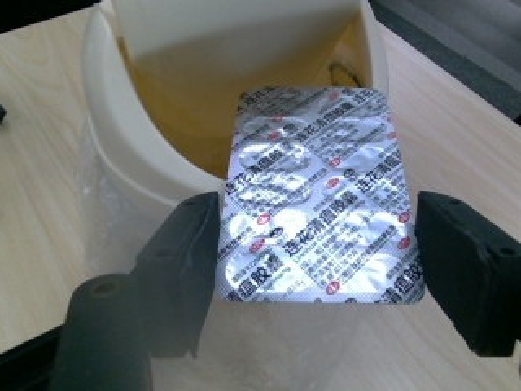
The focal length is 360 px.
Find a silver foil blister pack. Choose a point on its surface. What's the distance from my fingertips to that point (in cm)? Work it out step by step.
Where the fingertips would meet: pixel (315, 215), depth ≈ 11.2 cm
Silver foil blister pack: pixel (318, 245), depth ≈ 9.3 cm
Forward = object depth − fingertip depth = 9.3 − 11.2 = -1.9 cm
Right of the fingertips ≈ -0.1 cm
Down from the fingertips ≈ 0.7 cm
Straight-line distance = √(forward² + right² + down²) = √((-1.9)² + (-0.1)² + 0.7²) = 2.0 cm
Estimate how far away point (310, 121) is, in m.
0.13
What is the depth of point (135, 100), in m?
0.13
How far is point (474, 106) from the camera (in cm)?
36.9
